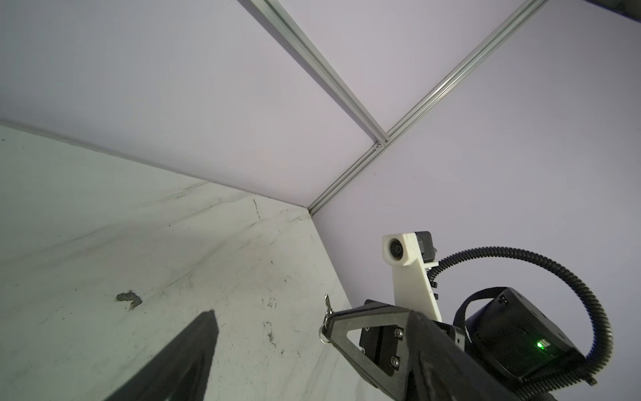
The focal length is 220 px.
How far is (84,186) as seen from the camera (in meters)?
0.371

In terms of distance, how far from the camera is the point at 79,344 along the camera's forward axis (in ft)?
0.874

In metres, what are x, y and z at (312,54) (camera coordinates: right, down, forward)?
(-0.004, -0.271, 0.459)

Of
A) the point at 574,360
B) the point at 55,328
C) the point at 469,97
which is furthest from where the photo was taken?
the point at 469,97

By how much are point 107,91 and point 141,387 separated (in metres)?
0.499

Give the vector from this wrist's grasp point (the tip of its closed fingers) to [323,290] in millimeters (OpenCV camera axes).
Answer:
(26, 207, 573)

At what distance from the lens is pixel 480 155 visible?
2.100ft

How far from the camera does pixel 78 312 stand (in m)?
0.281

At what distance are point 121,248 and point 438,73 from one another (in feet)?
2.808

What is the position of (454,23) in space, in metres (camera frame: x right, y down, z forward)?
(0.349, -0.407, 0.563)

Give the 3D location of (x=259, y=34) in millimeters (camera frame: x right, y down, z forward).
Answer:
(-102, -281, 416)

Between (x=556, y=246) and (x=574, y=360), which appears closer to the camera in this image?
(x=574, y=360)

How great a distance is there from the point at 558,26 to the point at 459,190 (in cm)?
45.0

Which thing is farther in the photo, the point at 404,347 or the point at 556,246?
the point at 556,246

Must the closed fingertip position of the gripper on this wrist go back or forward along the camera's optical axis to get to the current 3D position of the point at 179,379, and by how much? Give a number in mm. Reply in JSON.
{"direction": "back", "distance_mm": 23}

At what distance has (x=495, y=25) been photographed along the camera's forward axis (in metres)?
0.627

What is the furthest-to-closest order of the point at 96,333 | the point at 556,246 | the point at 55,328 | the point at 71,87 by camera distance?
1. the point at 556,246
2. the point at 71,87
3. the point at 96,333
4. the point at 55,328

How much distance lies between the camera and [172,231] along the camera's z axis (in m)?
0.435

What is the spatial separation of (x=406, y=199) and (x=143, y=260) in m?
0.695

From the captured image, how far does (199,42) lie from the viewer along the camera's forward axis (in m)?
0.389

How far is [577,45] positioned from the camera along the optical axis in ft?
1.827

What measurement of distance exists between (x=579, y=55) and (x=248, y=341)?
38.15 inches

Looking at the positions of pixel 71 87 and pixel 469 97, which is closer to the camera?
pixel 71 87

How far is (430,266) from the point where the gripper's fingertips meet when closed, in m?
0.186

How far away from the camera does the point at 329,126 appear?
0.659 m

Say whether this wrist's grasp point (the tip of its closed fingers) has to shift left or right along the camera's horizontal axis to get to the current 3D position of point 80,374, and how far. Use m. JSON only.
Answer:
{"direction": "left", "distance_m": 0.264}

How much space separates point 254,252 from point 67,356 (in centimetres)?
33.2
